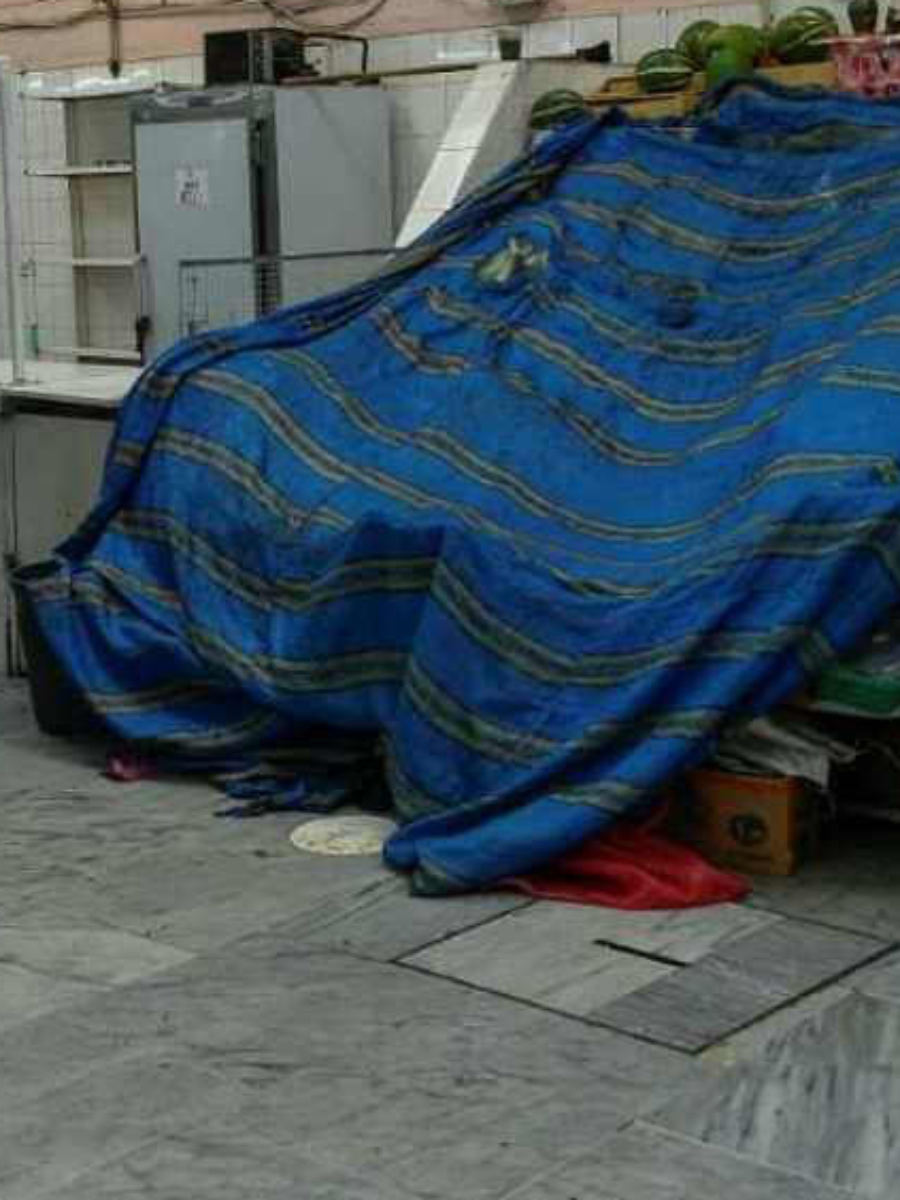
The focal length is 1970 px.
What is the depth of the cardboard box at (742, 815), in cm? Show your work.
Opposite edges: (683, 821), (815, 821)
Real size ≈ 29.6 cm
Size in the image = 815 - 683 = 132 px
Depth = focal length · real size / size in the image = 1970 · 29.6 / 132 = 441.8 cm
